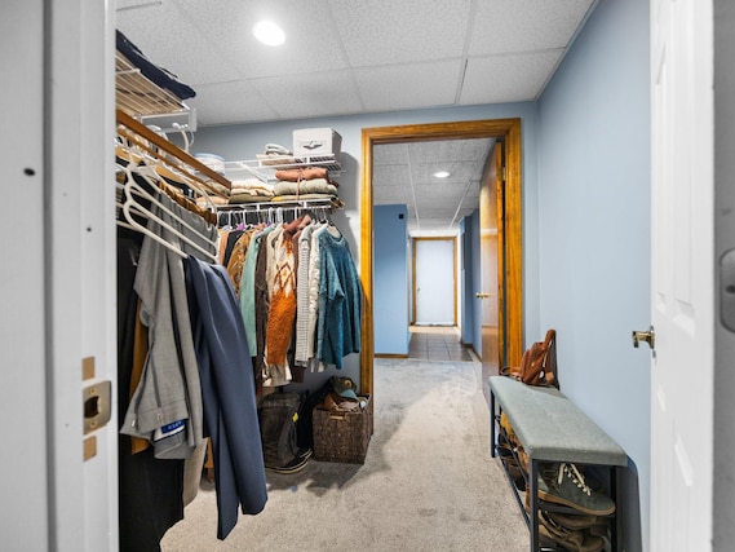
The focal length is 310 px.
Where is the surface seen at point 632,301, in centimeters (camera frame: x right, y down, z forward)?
(98, 9, 109)

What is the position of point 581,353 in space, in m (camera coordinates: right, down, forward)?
(1.07, 0.38, 1.48)

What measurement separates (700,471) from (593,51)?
5.50ft

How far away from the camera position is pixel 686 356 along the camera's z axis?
0.53 metres

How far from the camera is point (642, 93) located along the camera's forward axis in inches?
40.6

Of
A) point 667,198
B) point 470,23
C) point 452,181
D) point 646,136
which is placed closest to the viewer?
point 667,198

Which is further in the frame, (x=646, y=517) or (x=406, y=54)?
(x=406, y=54)

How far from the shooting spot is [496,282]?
231cm

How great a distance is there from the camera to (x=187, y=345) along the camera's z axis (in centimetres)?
80

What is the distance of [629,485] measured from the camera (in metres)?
1.11

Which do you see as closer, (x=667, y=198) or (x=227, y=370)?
(x=667, y=198)

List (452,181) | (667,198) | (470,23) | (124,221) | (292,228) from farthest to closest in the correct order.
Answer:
1. (452,181)
2. (292,228)
3. (470,23)
4. (124,221)
5. (667,198)

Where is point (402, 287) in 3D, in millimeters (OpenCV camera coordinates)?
(527, 167, 4529)

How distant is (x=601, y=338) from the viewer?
1.30m

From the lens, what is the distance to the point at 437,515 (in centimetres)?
149

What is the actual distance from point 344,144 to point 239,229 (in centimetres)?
99

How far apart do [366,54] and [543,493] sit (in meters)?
2.22

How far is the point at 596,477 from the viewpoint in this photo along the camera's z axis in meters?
1.30

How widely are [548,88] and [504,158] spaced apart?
48 centimetres

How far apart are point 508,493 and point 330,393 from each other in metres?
1.20

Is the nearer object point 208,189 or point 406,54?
point 208,189

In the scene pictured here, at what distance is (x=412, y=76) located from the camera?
1.85 meters

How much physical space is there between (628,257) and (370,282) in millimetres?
1525
